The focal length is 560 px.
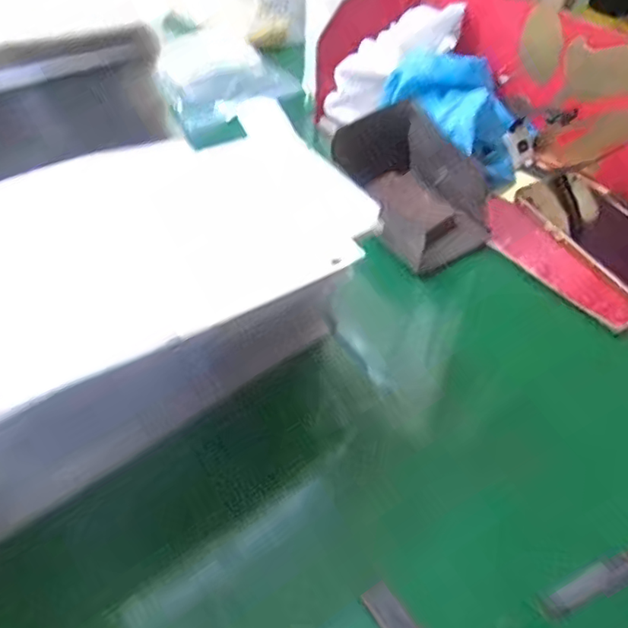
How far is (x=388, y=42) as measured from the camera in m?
0.63

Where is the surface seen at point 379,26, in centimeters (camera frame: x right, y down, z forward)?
(7.7, -34.0, 66.3)

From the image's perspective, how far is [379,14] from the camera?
65.6cm

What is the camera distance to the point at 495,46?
64.8 centimetres

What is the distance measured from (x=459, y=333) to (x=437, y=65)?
303 millimetres

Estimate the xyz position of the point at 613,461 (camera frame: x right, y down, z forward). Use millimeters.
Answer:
(250, 123, 484)

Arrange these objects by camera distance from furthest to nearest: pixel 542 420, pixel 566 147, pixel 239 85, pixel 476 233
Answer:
pixel 239 85 → pixel 566 147 → pixel 476 233 → pixel 542 420

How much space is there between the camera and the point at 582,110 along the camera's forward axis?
1.939ft

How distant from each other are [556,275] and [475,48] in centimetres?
30.8

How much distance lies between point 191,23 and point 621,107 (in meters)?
0.58

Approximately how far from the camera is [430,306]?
1.801ft

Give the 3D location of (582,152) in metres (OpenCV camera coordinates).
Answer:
(0.289, -0.175, 0.620)

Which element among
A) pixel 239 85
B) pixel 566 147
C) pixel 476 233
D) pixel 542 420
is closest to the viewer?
pixel 542 420

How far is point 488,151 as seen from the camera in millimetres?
617

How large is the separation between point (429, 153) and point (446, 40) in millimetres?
157

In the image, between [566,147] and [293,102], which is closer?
[566,147]

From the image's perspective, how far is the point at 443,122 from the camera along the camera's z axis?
58.4 cm

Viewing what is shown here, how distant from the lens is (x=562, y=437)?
0.51 metres

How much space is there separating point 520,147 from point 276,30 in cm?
41.1

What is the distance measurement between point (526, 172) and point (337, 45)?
258 mm

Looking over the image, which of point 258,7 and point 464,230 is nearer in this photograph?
point 464,230

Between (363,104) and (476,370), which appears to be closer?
(476,370)

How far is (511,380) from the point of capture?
1.709ft
